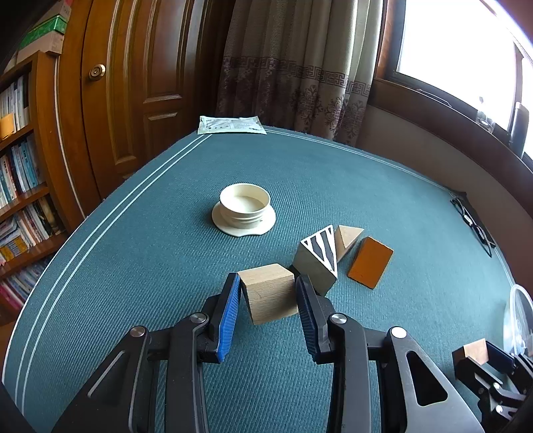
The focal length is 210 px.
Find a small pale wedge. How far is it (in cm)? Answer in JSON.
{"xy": [346, 238], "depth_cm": 16.3}
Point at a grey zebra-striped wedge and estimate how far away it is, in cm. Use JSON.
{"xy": [318, 258], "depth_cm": 14.3}
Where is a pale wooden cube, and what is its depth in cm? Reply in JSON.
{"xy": [270, 293], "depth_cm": 11.0}
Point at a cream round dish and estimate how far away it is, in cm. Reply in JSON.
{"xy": [245, 208], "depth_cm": 19.5}
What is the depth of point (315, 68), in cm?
51.0
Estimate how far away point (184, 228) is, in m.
0.186
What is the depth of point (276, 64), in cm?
57.1
